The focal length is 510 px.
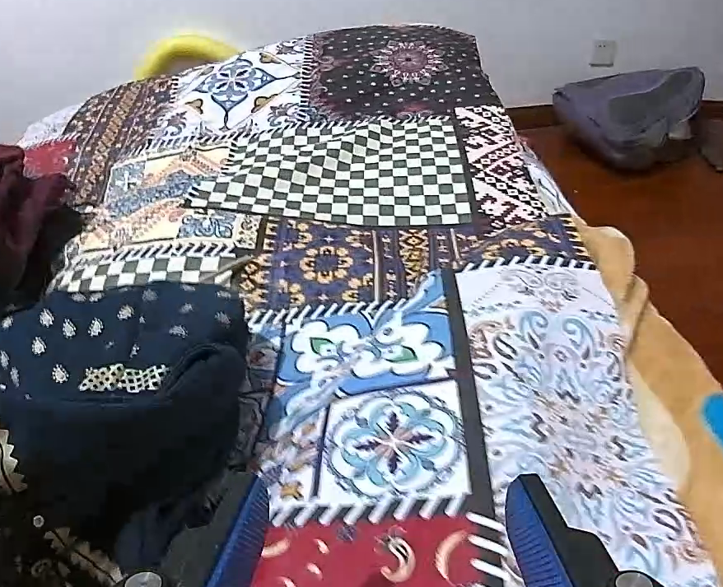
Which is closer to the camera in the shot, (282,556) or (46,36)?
(282,556)

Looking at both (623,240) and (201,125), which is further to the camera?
(201,125)

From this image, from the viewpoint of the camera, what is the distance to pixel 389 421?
0.231 m

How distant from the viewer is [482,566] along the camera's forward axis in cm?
16.1

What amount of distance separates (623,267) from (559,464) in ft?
0.573

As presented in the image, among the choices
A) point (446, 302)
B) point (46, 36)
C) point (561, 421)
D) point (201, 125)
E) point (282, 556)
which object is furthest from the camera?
point (46, 36)

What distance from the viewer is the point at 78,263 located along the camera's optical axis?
0.433 meters

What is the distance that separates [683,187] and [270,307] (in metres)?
1.319

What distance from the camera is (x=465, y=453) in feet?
0.677

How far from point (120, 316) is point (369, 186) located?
0.296m

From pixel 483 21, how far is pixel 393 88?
92.2 centimetres

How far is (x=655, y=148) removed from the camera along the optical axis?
1.197 m

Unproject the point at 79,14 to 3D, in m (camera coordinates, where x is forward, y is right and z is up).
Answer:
(1.160, -0.820, 0.846)

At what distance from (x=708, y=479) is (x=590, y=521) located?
0.073 metres

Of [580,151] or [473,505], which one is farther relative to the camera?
[580,151]

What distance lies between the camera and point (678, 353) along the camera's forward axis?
27.6cm

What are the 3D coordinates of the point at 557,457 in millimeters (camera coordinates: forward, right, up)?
(205, 87, -71)

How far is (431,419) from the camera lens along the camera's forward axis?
0.226 metres

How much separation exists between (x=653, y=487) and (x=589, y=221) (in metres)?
1.098

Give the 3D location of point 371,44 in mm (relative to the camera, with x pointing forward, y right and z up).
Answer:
(683, 12, 368)

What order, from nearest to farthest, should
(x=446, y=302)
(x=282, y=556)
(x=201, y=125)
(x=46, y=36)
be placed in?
(x=282, y=556) < (x=446, y=302) < (x=201, y=125) < (x=46, y=36)

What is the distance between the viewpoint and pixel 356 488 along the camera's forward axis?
20.3 centimetres

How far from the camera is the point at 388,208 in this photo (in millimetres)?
491
